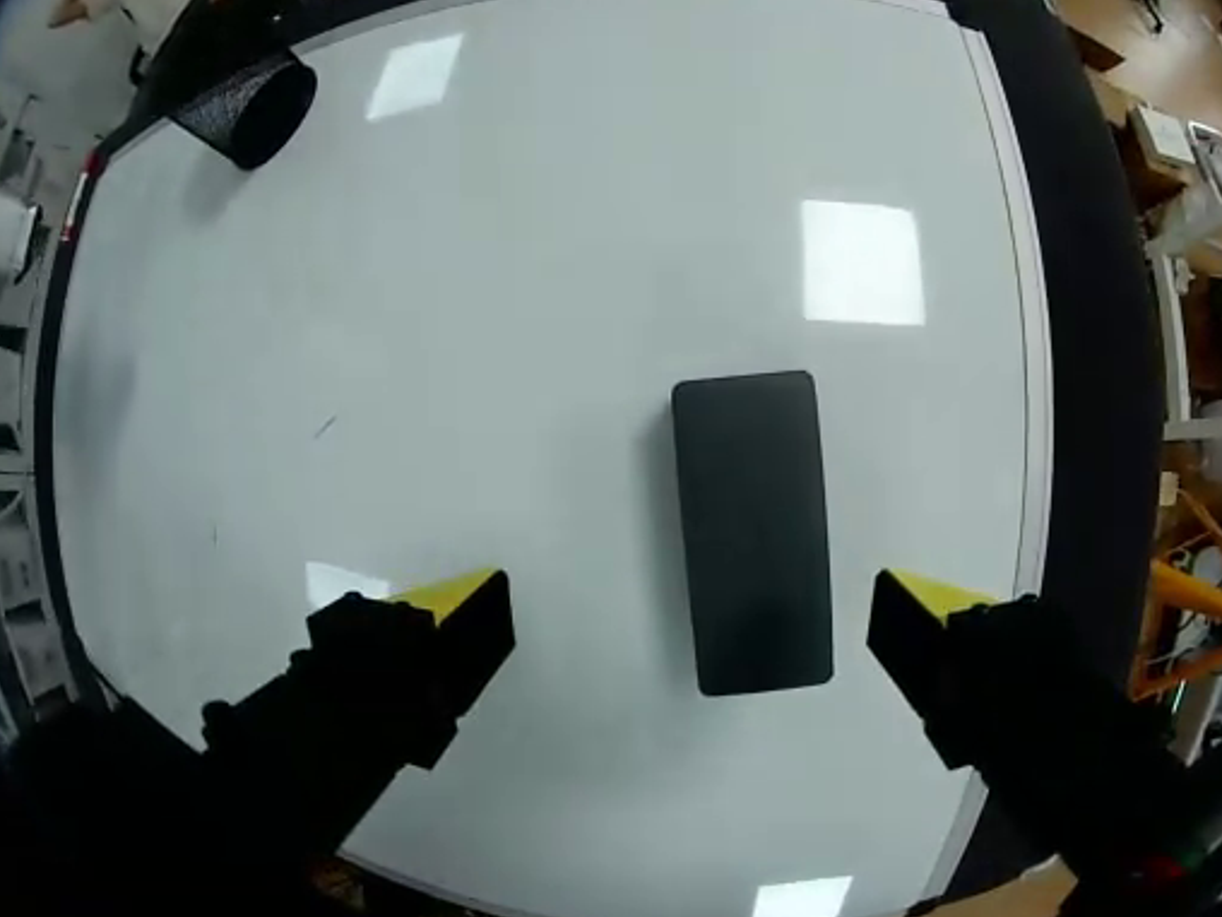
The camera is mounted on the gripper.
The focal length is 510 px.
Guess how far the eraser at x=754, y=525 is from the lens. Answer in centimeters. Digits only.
15.3
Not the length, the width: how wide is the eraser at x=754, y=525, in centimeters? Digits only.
4.5
